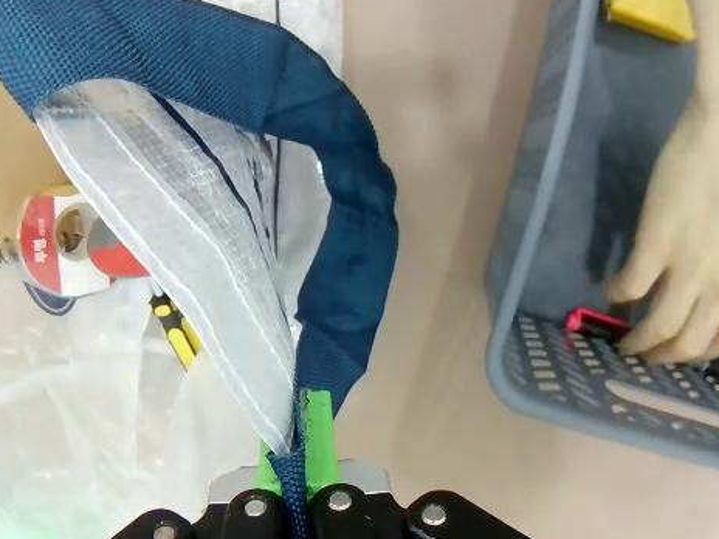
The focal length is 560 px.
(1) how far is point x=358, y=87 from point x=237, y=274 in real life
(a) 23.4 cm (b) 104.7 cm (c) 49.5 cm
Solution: a
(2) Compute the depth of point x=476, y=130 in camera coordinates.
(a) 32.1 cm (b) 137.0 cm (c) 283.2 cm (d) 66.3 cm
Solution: a
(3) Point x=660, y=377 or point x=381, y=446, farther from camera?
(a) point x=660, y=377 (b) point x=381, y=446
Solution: b
